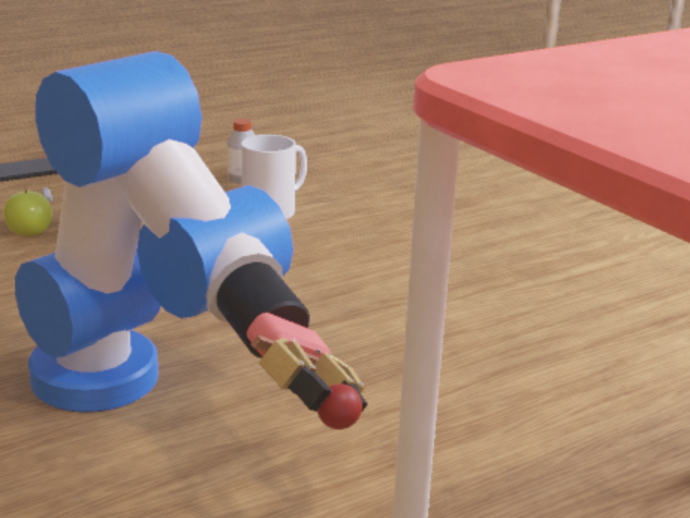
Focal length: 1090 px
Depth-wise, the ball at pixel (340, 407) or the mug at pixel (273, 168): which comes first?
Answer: the ball
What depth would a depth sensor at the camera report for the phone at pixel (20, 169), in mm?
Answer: about 1820 mm
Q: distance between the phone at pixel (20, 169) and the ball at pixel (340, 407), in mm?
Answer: about 1076 mm
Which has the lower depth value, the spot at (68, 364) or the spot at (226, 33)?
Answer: the spot at (68, 364)
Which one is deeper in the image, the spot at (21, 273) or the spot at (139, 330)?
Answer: the spot at (139, 330)
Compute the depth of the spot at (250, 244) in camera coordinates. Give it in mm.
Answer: about 1065 mm
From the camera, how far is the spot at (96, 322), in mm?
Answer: about 1137 mm
